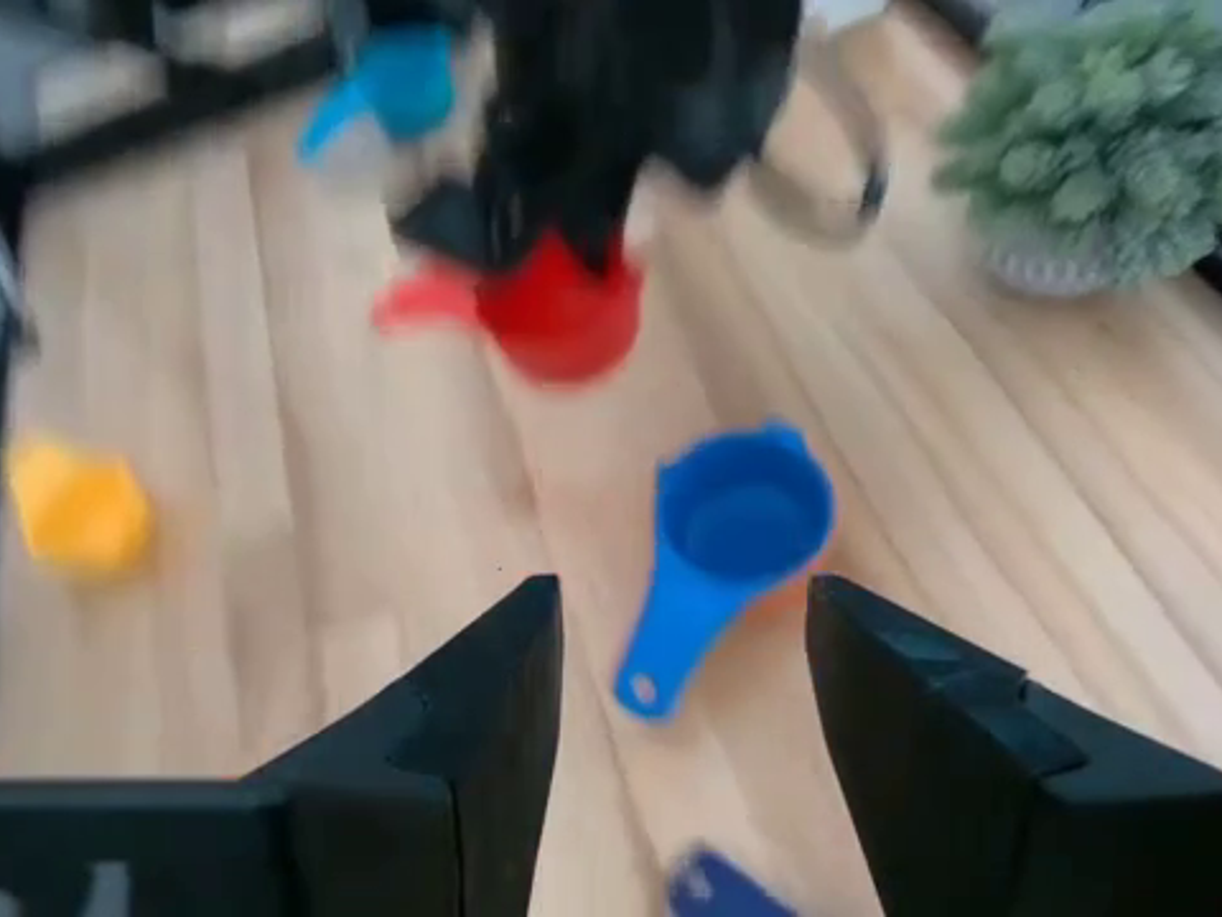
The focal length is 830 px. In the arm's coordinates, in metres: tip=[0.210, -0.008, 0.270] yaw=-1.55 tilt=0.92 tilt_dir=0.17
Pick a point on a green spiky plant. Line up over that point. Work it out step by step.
Green spiky plant: pixel (1123, 136)
Spot straight below the gripper: (766, 848)
Gap right in the picture ≈ 0.191 m
Gap up in the picture ≈ 0.279 m
Picture right, in the arm's axes = (cos(yaw), sin(yaw)) = (cos(-1.55), sin(-1.55)) = (0.021, -1.000)
Picture up, in the arm's axes = (-sin(yaw), cos(yaw)) = (1.000, 0.021)
Move = gap right * picture right + gap up * picture up = 0.191 * (0.021, -1.000) + 0.279 * (1.000, 0.021) = (0.283, -0.185) m
New position = tip + move = (0.210, -0.008) + (0.283, -0.185) = (0.493, -0.193) m
Distance to move = sqrt(0.283^2 + (-0.185)^2) = 0.338 m
Lined up already (within 0.02 m)? 0.338 >= 0.02, so no
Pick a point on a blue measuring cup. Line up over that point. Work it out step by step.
Blue measuring cup: pixel (744, 492)
Spot straight below the gripper: (766, 848)
Gap right in the picture ≈ 0.004 m
Gap up in the picture ≈ 0.162 m
Picture right, in the arm's axes = (cos(yaw), sin(yaw)) = (cos(-1.55), sin(-1.55)) = (0.021, -1.000)
Picture up, in the arm's axes = (-sin(yaw), cos(yaw)) = (1.000, 0.021)
Move = gap right * picture right + gap up * picture up = 0.004 * (0.021, -1.000) + 0.162 * (1.000, 0.021) = (0.162, -0.001) m
New position = tip + move = (0.210, -0.008) + (0.162, -0.001) = (0.372, -0.009) m
Distance to move = sqrt(0.162^2 + (-0.001)^2) = 0.162 m
Lined up already (within 0.02 m)? 0.162 >= 0.02, so no
